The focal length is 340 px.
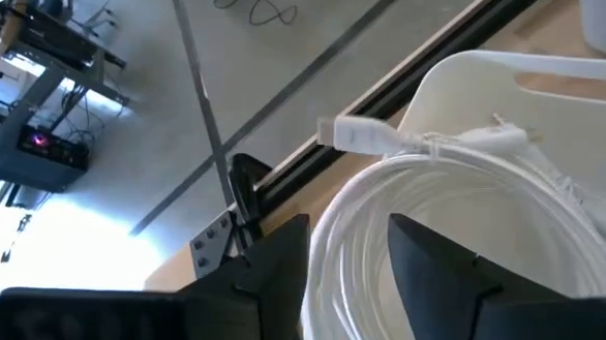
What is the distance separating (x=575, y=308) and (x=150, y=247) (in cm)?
181.3

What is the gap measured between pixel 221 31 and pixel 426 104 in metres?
2.12

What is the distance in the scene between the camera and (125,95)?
2.44 m

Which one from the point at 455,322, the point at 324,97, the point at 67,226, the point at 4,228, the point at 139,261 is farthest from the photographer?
the point at 4,228

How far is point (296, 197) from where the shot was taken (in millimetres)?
354

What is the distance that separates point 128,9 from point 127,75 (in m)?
0.93

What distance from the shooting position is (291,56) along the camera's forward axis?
1.66 metres

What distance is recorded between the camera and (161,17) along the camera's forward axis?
2.66 meters

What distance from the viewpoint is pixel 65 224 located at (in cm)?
217.5

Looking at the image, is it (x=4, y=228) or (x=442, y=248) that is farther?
(x=4, y=228)

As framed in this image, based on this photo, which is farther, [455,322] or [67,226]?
[67,226]

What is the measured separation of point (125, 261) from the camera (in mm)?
1697

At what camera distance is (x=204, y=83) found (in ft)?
6.47

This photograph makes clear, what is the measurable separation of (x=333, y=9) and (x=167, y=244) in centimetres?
138.4

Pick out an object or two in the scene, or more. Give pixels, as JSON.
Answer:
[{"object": "white HDMI cable", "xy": [462, 207]}]

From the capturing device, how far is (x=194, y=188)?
162.9cm

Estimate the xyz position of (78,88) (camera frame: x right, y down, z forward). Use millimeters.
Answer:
(-1553, -564, 2322)

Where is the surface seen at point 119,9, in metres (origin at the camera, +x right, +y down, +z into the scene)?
(-1.738, -1.518, 3.174)
